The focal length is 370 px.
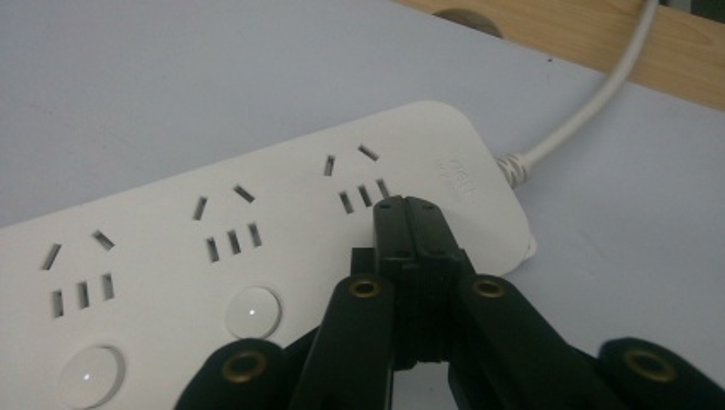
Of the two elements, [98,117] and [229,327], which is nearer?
[229,327]

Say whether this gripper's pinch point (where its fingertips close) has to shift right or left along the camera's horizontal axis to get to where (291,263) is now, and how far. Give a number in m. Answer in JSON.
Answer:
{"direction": "left", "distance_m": 0.030}

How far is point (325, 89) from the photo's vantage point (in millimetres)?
178

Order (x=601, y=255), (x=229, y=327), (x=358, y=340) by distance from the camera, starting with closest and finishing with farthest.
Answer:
1. (x=358, y=340)
2. (x=229, y=327)
3. (x=601, y=255)

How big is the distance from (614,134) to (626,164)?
0.02 metres

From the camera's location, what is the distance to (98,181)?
0.15m

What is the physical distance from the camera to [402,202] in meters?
0.10

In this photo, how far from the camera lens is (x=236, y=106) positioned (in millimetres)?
171

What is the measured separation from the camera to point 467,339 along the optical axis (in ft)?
0.21

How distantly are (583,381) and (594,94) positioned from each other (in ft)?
0.59

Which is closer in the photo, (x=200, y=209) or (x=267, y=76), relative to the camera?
(x=200, y=209)

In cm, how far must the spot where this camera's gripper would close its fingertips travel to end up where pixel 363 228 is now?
1.1

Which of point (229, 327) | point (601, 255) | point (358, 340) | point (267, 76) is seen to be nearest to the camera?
point (358, 340)

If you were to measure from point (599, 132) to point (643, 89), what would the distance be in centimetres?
4.1

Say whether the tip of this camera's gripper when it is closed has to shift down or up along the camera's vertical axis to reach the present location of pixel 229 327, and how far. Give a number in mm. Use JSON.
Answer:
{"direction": "down", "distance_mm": 28}

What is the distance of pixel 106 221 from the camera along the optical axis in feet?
0.38

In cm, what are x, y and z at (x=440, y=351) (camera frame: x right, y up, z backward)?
(1.6, -3.0, -7.7)

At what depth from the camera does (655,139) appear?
176 mm

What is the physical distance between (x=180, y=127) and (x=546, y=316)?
17.1cm

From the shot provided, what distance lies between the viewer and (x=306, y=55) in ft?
0.61

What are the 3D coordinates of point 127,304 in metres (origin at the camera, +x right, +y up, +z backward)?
(-0.067, -0.029, -0.106)

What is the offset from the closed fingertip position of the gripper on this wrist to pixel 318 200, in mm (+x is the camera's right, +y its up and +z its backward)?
(-23, 8, -10)

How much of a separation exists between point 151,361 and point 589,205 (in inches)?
6.77

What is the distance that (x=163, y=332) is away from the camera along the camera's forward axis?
0.10m

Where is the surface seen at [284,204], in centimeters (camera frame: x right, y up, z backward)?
(-2.5, 0.0, -12.1)

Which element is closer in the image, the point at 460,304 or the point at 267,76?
the point at 460,304

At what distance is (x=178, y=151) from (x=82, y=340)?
8.4cm
